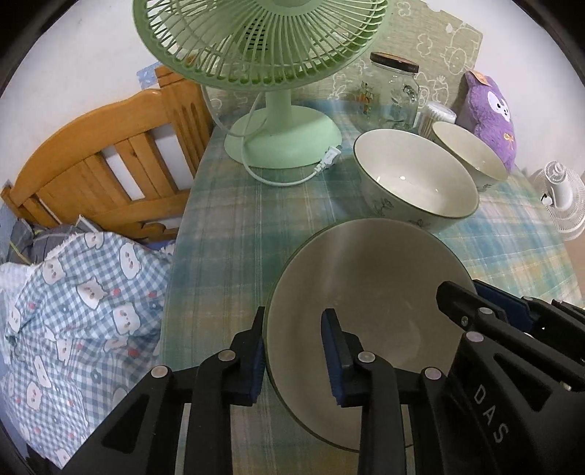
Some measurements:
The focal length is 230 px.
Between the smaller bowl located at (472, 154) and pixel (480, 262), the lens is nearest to pixel (480, 262).
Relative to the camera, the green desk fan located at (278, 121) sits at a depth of twenty-seven centimetres.
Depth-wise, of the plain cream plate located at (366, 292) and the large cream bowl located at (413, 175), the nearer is the plain cream plate.
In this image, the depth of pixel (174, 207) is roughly fifty-three centimetres.
